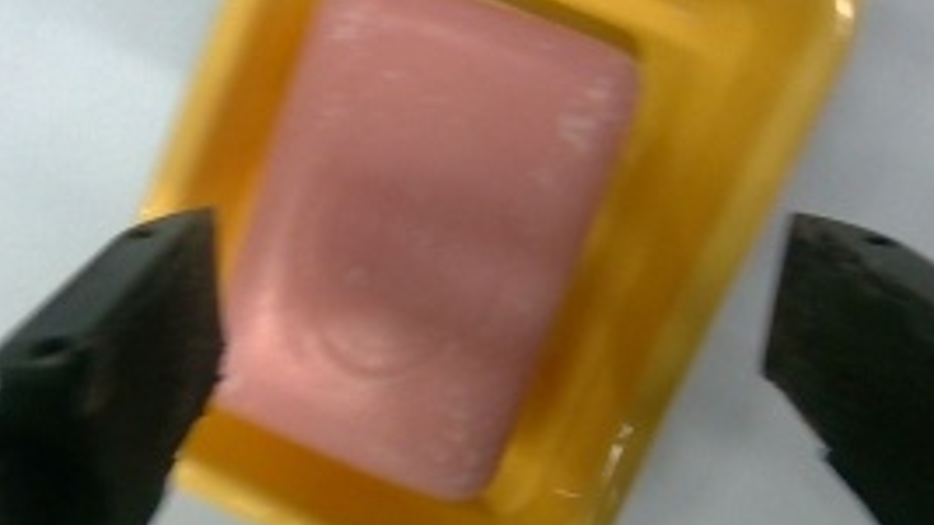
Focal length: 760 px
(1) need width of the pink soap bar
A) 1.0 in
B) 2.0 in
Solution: B
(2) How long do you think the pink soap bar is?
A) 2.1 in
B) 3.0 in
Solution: B
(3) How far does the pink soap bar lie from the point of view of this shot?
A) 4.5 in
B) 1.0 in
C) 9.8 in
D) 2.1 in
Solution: A
